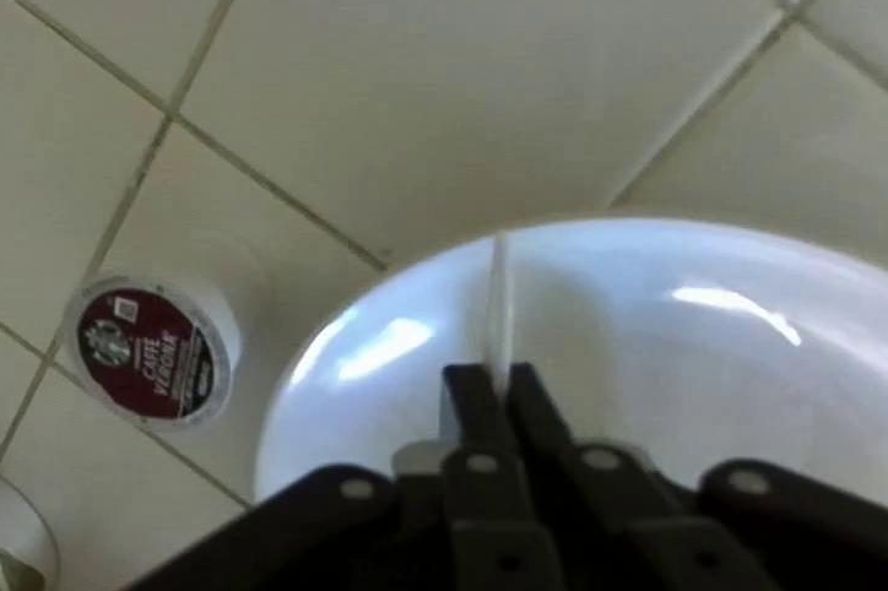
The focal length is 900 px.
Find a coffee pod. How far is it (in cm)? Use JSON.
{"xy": [162, 315], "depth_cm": 23.5}
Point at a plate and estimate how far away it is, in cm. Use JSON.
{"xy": [724, 342], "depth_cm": 22.2}
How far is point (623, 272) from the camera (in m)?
0.213
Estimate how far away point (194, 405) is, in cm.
24.6
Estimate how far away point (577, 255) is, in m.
0.211
